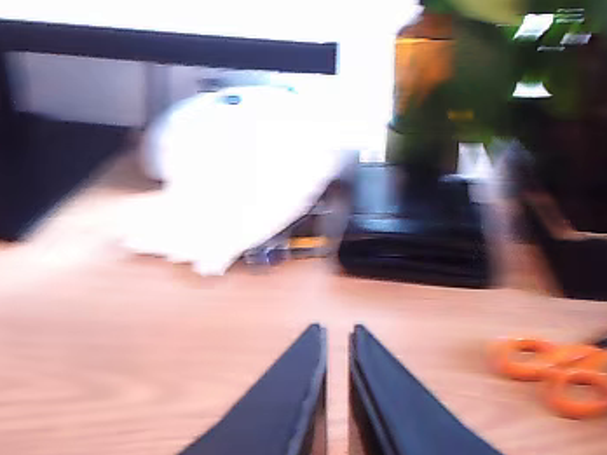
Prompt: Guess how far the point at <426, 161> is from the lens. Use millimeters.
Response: 521 millimeters

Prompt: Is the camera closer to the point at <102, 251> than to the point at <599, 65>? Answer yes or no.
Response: no

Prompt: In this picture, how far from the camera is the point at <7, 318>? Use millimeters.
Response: 409 millimeters

